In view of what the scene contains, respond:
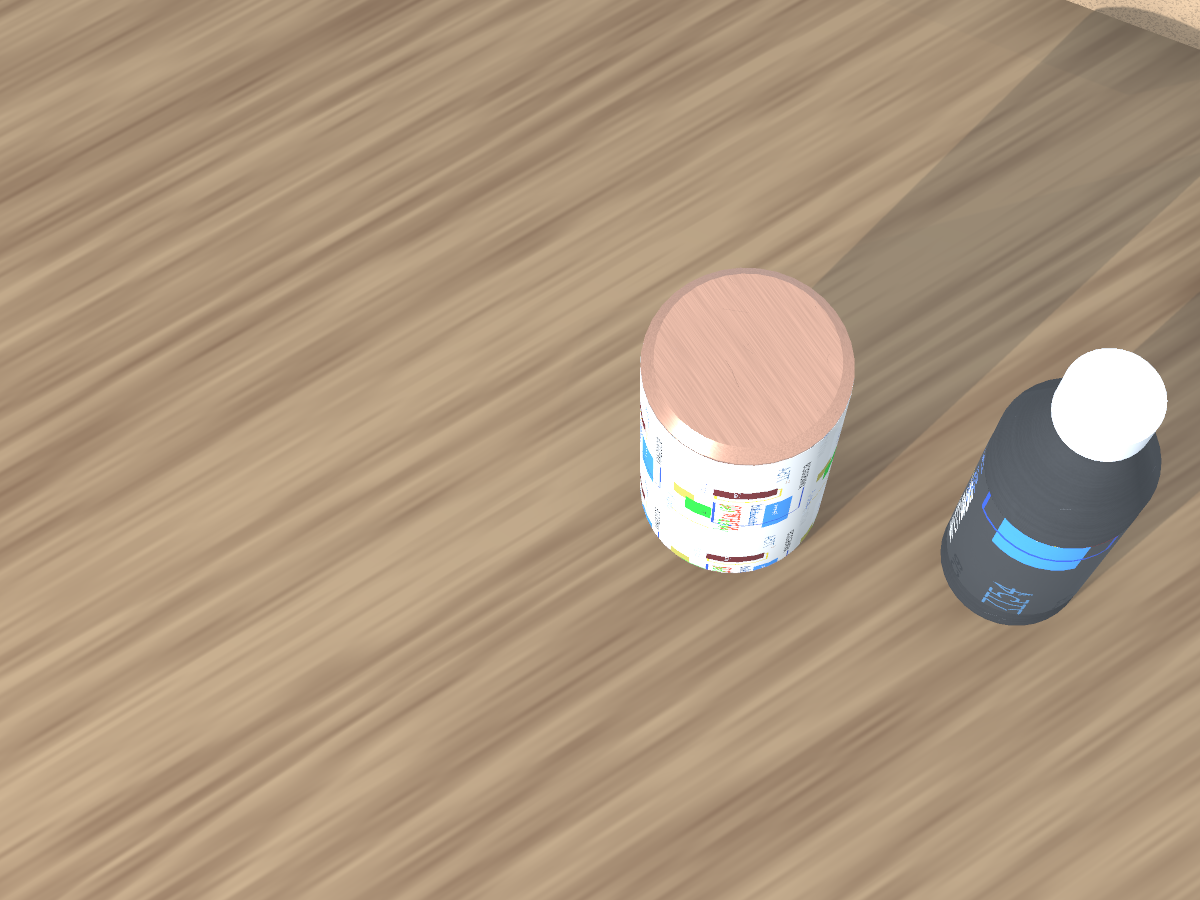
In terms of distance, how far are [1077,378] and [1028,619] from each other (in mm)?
150

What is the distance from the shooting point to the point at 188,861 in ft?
2.084

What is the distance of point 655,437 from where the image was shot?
58.0 centimetres

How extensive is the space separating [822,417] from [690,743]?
0.485 ft

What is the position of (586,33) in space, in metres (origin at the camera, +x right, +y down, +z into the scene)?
(-0.005, -0.169, 0.749)

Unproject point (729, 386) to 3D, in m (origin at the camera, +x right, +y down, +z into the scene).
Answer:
(0.039, -0.019, 0.561)

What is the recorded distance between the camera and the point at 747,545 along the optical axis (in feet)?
2.076

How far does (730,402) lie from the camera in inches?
22.03

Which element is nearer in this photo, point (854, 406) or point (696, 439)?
point (696, 439)

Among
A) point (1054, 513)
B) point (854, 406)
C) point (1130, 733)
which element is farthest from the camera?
point (854, 406)

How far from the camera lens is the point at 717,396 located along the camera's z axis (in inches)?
22.06

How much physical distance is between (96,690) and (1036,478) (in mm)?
337

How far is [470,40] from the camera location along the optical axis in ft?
2.456

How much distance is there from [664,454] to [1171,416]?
0.218 m

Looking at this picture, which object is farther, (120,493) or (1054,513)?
(120,493)

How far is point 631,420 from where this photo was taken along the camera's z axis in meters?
0.689

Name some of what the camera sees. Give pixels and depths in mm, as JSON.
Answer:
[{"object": "bottle", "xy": [1056, 488], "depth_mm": 548}]

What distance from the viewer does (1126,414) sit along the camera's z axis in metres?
0.521
